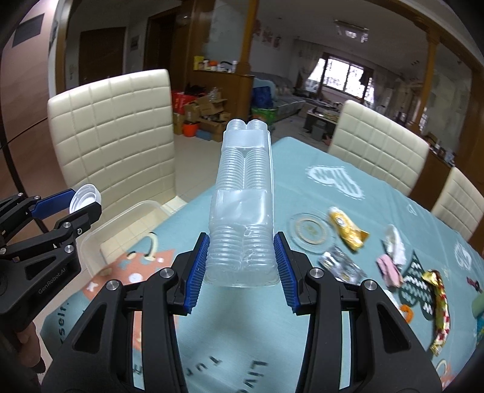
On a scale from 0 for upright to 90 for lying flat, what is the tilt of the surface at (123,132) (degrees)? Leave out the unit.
7
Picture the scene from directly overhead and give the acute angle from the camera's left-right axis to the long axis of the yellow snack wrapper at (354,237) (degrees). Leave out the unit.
62
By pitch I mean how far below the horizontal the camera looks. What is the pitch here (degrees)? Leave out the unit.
40
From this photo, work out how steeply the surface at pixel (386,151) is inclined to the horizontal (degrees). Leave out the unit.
82
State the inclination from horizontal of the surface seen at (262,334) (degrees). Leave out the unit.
0
